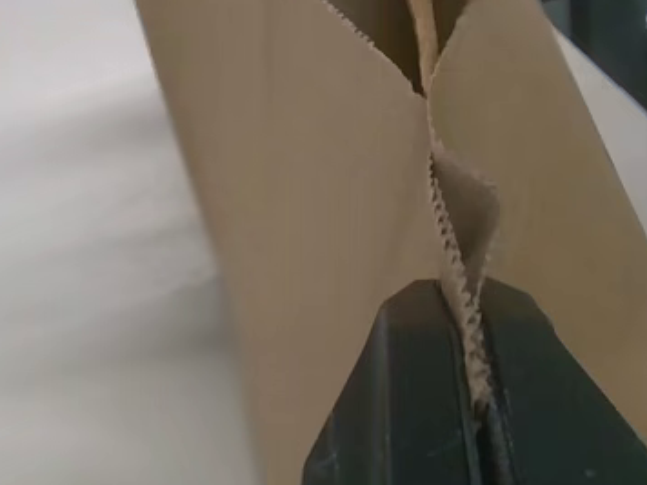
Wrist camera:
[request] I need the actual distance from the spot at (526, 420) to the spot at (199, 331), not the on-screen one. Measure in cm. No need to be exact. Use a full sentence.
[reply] The spot at (526, 420) and the spot at (199, 331) sit about 22 cm from each other.
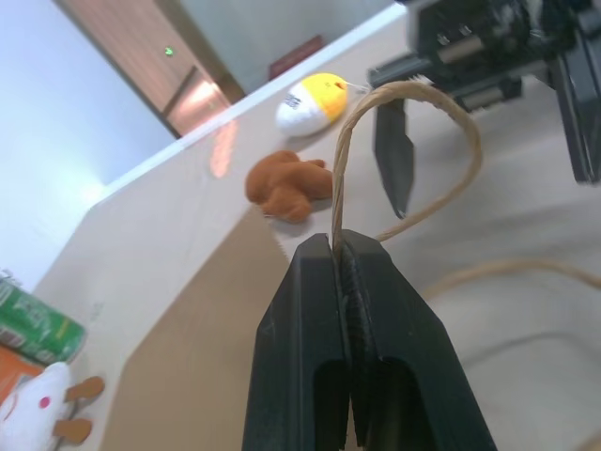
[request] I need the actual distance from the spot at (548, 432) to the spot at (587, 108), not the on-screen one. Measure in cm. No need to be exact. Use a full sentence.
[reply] The spot at (548, 432) and the spot at (587, 108) sit about 12 cm from each other.
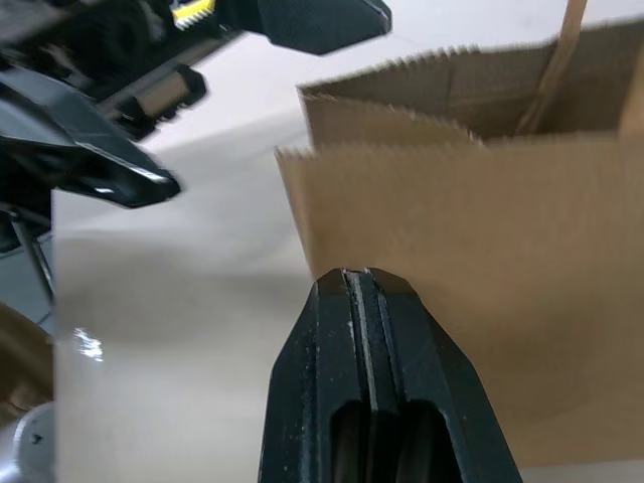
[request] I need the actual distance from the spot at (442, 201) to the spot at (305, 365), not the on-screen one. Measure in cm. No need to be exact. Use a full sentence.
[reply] The spot at (442, 201) and the spot at (305, 365) sit about 5 cm from each other.
